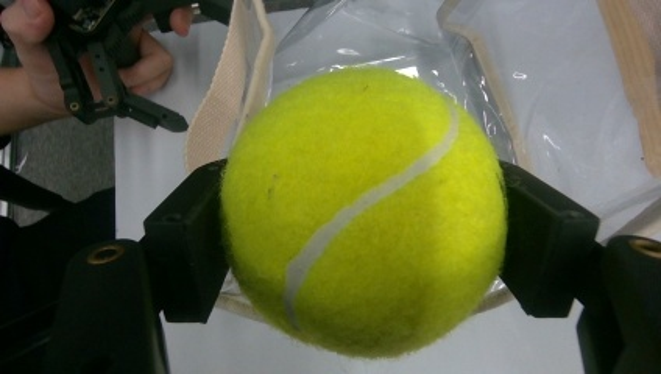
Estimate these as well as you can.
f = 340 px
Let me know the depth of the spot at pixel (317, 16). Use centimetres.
34.7
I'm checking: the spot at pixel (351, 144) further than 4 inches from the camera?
No
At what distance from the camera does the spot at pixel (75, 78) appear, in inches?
8.8
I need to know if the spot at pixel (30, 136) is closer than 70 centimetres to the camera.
No
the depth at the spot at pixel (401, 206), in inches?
2.5
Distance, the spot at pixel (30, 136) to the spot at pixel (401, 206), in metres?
1.402
